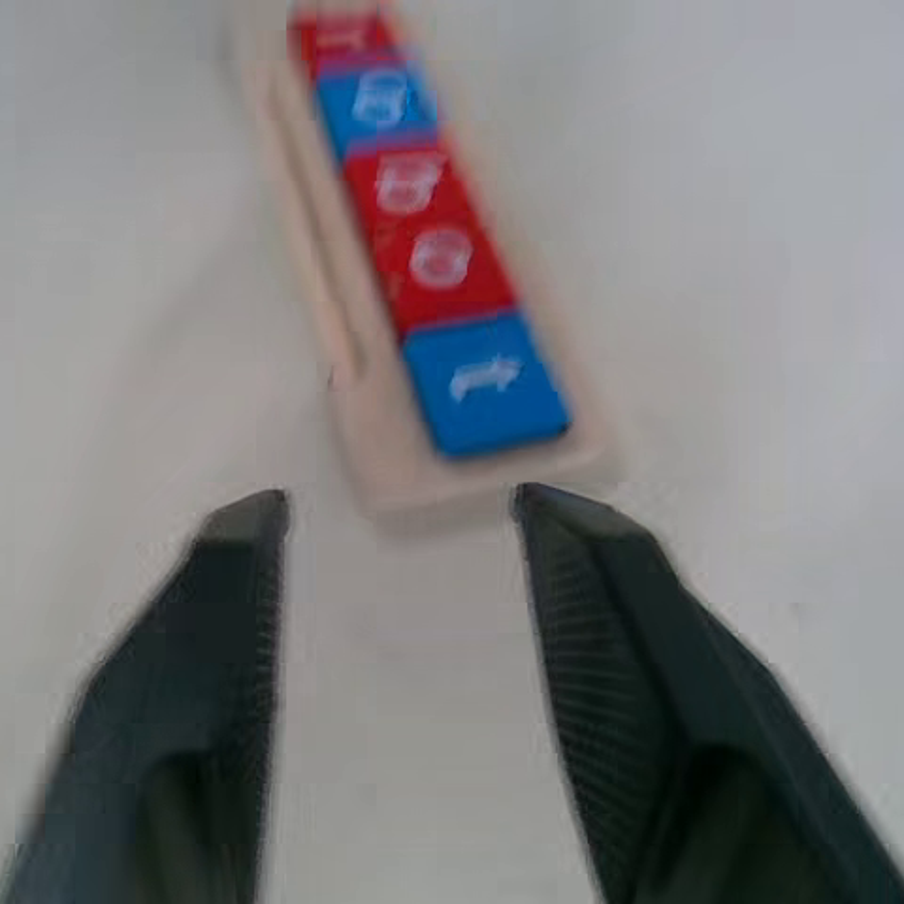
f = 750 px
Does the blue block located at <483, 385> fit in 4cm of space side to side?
yes

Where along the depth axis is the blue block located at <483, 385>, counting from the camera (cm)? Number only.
15.9

